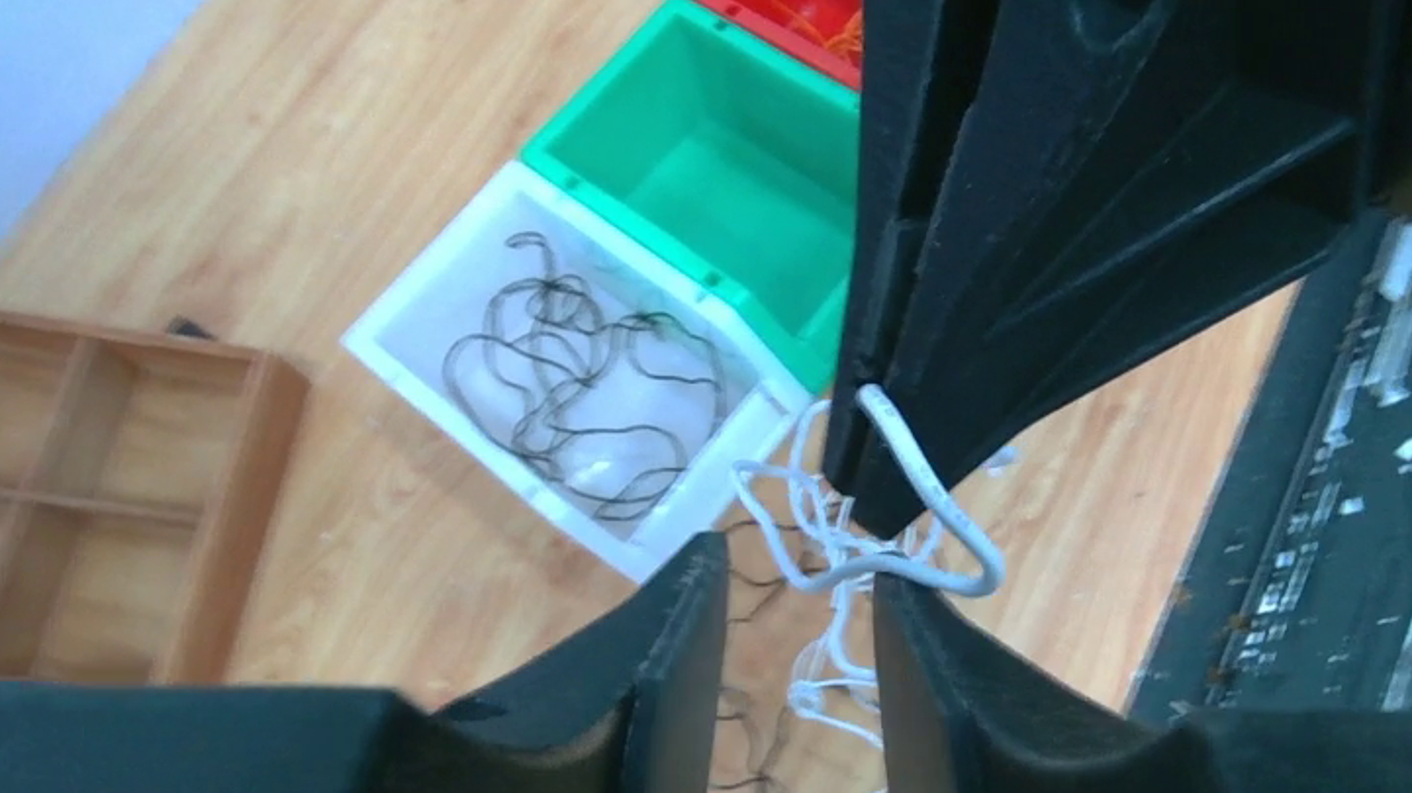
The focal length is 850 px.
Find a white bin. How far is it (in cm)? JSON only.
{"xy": [394, 347], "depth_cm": 39.9}
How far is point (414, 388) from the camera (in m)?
0.376
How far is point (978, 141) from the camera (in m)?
0.090
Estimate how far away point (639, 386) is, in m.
0.448
